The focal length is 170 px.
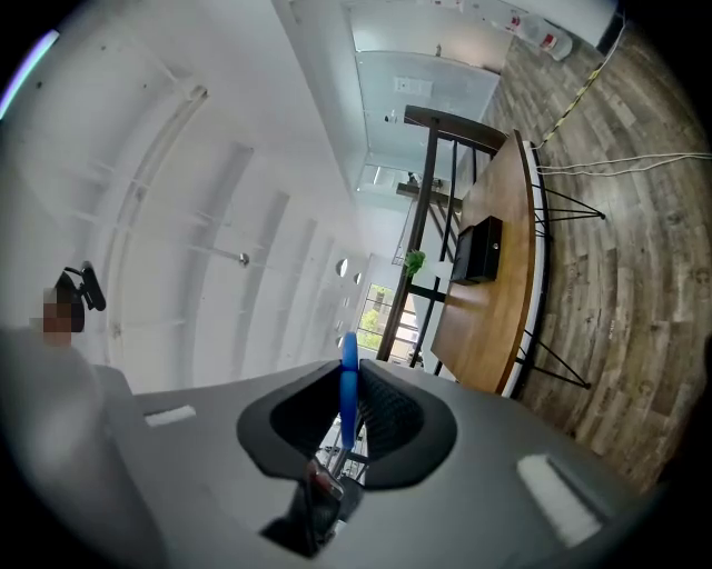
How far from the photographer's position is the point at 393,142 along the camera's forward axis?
11.187 ft

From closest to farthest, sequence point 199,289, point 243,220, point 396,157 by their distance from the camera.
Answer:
point 199,289
point 243,220
point 396,157

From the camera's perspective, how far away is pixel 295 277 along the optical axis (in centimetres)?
493.7

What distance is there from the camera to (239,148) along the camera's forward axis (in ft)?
6.66

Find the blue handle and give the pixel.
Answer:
(347, 382)

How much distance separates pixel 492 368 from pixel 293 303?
5.23m

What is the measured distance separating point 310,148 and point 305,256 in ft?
10.99

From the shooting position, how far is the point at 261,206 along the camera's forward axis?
3044 mm

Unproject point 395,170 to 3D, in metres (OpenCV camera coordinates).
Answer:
(1.133, -2.962, 3.978)

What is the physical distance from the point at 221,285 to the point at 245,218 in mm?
1303

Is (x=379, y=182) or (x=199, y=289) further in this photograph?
(x=379, y=182)

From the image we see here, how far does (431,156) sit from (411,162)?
343.0 cm

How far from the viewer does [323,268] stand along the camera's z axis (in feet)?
20.25

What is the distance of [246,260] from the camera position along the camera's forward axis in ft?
7.28

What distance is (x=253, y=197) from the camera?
2714 mm

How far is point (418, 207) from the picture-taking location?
3.657ft

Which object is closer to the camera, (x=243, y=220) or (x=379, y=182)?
(x=243, y=220)

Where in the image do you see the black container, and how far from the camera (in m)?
[481,250], 0.609 m

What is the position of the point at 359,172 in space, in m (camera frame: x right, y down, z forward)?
(0.175, -2.788, 3.904)
